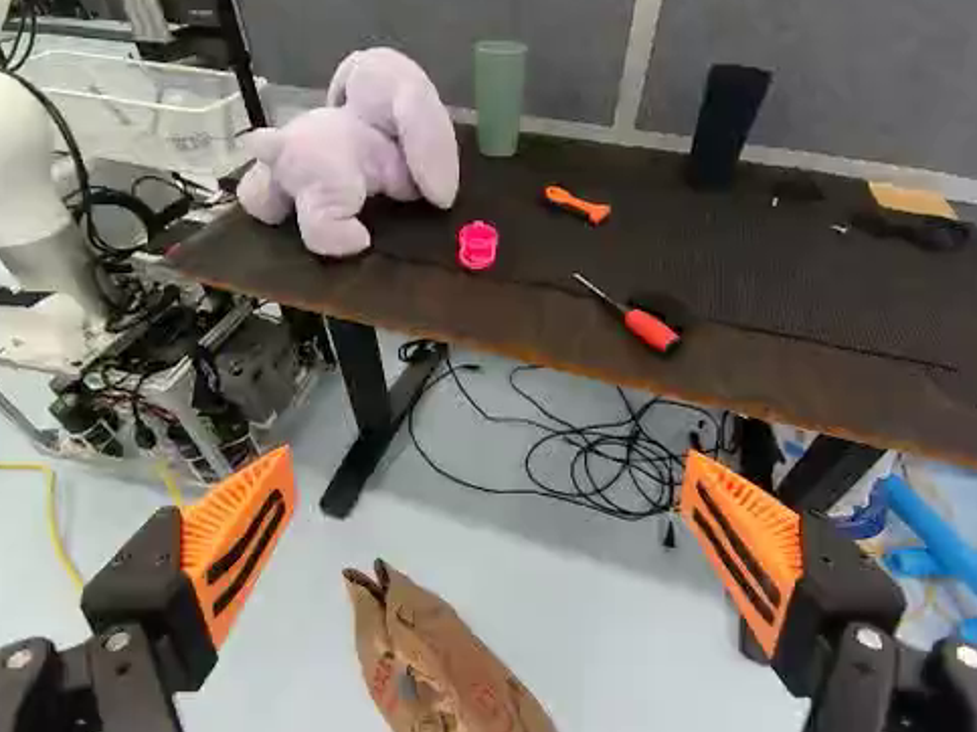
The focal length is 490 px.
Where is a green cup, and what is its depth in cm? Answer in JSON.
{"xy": [500, 59], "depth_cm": 75.5}
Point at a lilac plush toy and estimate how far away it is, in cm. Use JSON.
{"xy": [383, 140], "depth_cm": 61.2}
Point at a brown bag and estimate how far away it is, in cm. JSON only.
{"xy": [468, 722], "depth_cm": 54.2}
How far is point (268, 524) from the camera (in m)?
0.16
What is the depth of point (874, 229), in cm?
69.2
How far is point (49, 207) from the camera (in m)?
0.69
